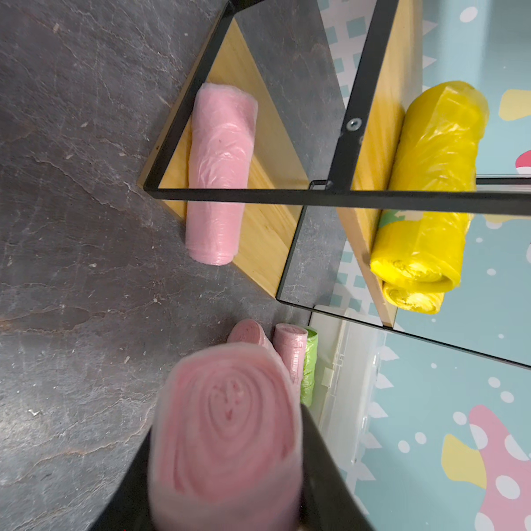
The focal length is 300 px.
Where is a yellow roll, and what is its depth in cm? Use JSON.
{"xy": [424, 303], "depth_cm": 24.3}
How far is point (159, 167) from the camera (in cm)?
25.3
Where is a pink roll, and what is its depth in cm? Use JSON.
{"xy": [226, 428], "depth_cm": 7.4}
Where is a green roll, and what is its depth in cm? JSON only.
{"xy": [309, 384], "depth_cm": 53.4}
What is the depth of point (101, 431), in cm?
25.5
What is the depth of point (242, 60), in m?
0.325
